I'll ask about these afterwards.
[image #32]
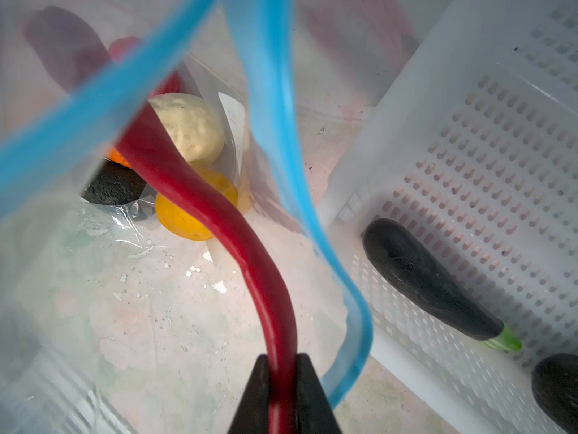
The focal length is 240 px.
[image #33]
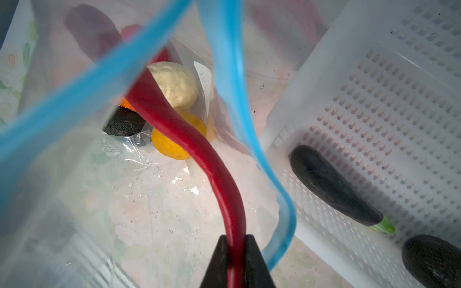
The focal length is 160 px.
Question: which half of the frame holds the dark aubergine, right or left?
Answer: right

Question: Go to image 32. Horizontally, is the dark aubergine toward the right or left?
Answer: right

